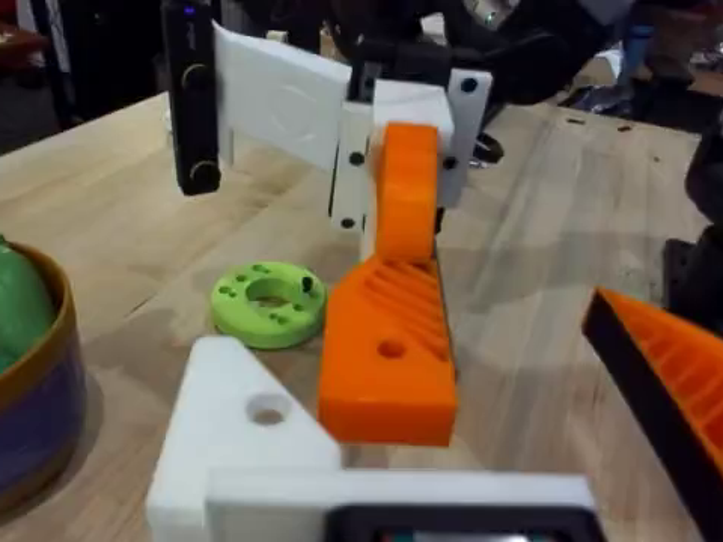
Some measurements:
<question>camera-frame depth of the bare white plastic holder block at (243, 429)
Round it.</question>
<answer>The depth is 13 cm.</answer>
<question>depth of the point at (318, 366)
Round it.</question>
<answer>The depth is 39 cm.</answer>
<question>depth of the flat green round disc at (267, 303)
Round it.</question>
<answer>The depth is 43 cm.</answer>
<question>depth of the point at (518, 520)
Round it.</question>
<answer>The depth is 12 cm.</answer>
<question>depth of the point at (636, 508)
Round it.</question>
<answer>The depth is 32 cm.</answer>
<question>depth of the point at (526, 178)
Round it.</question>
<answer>The depth is 68 cm.</answer>
